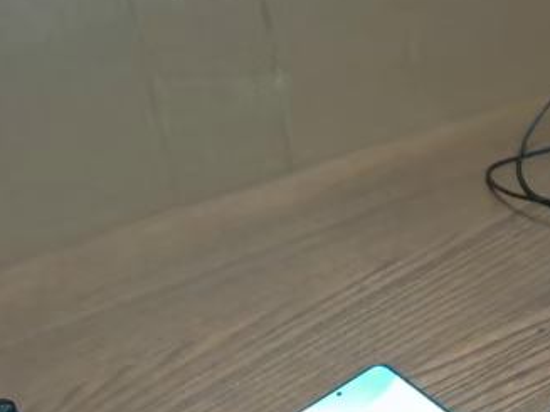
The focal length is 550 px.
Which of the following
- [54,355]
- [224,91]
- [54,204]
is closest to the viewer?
[54,355]

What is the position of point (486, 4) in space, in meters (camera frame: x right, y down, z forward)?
(0.281, -0.267, 0.728)

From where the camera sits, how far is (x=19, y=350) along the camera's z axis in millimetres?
433

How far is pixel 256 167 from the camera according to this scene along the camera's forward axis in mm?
664

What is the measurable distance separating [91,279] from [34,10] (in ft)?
0.843

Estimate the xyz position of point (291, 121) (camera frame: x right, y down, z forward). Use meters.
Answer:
(0.021, -0.101, 0.666)

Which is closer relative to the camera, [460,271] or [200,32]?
[460,271]

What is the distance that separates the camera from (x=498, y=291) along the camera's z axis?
39.6 cm

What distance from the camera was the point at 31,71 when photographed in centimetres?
54.0

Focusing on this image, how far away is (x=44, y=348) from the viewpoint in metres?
0.429

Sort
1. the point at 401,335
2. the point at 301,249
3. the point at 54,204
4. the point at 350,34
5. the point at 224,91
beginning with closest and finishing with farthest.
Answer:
the point at 401,335
the point at 301,249
the point at 54,204
the point at 224,91
the point at 350,34

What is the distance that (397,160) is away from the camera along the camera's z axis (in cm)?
65.5

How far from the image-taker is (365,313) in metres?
0.400

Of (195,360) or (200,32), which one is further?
(200,32)

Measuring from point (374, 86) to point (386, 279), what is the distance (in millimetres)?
339

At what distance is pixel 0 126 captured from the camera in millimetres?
542

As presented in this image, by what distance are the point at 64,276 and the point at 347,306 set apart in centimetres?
28.5

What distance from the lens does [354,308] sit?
0.408 m

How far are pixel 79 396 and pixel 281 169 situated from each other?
38.2cm

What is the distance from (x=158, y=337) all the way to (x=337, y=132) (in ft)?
1.239

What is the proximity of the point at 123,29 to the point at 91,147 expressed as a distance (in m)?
0.124

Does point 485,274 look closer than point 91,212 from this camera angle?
Yes

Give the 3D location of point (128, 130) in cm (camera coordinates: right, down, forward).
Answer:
(-15.5, -8.0, 59.3)
